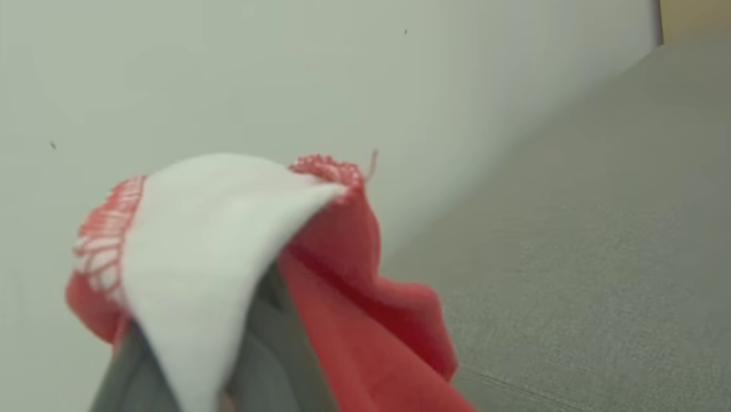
Which is nearest the camera out of the spot at pixel 654,19 and the spot at pixel 580,231?
Answer:
spot at pixel 580,231
How much deeper does the spot at pixel 621,232 sit in the image than the spot at pixel 602,330 (centimeters)? Just the number.
Answer:
13.6
Between the spot at pixel 594,154 and the spot at pixel 580,231, what's the distance (centimeters)? Just the number.
Answer:
23.9
